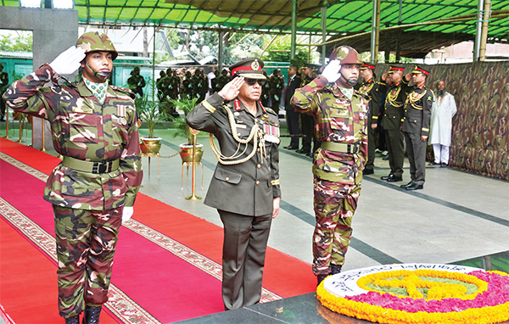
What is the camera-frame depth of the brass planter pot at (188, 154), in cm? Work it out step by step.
Edge pixels: (179, 152), (203, 152)
Actual size across the line of sight ≈ 30.6 cm
Apparent size = 203 - 179 = 24 px
Focal length ≈ 510 px
Depth = focal length × actual size / apparent size = 510 × 30.6 / 24 = 650.2 cm
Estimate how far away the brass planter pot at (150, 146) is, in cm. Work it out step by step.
Edge pixels: (139, 145), (161, 145)
Actual size across the line of sight ≈ 28.4 cm
Apparent size = 161 - 139 = 22 px
Depth = focal length × actual size / apparent size = 510 × 28.4 / 22 = 658.4 cm
